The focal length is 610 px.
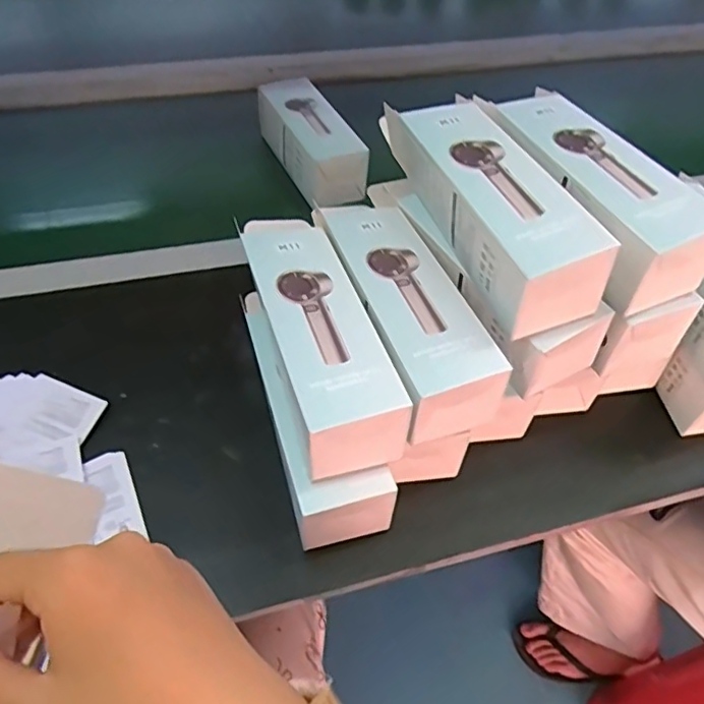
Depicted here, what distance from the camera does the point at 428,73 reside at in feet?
2.918

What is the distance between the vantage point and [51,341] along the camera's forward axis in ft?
1.665

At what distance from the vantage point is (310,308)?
371 mm

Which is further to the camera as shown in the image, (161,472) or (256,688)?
(161,472)

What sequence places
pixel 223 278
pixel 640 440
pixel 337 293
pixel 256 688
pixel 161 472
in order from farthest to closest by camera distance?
pixel 223 278 → pixel 640 440 → pixel 161 472 → pixel 337 293 → pixel 256 688

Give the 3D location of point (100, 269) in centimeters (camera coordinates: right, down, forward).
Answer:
(-22.6, -7.5, 54.6)

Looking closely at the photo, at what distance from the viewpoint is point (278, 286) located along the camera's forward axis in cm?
37.8

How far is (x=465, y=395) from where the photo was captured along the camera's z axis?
35.7 cm

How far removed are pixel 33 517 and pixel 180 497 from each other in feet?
0.476

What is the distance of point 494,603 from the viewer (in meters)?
1.100

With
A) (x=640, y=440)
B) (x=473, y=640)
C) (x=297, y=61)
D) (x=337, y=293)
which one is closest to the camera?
(x=337, y=293)

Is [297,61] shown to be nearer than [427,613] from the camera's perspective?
Yes

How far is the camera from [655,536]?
0.693 meters

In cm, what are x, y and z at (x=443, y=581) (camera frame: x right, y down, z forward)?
(17.0, 42.9, 113.6)

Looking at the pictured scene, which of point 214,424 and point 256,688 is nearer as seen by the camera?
point 256,688

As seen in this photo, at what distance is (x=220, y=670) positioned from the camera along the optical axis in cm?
21.0

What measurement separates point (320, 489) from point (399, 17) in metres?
1.352

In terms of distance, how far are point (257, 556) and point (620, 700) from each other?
85.2 cm

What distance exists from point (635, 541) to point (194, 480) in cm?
54.1

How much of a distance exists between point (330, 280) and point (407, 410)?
0.107 meters

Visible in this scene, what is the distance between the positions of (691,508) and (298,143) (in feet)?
1.947

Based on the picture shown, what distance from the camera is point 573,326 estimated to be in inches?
14.69

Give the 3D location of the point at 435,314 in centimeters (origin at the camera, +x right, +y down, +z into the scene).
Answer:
(5.1, -2.3, 37.1)
